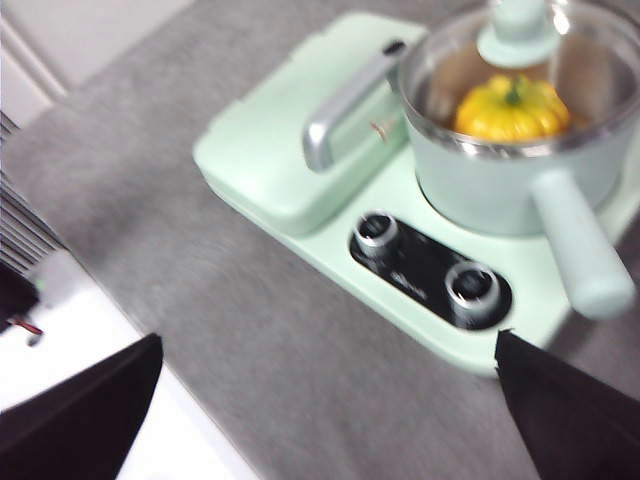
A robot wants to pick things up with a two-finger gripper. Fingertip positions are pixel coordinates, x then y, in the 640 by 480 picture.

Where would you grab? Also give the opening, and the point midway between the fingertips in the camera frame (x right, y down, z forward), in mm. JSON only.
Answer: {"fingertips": [[355, 215], [403, 264]], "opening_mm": 65, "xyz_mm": [40, 0, 358]}

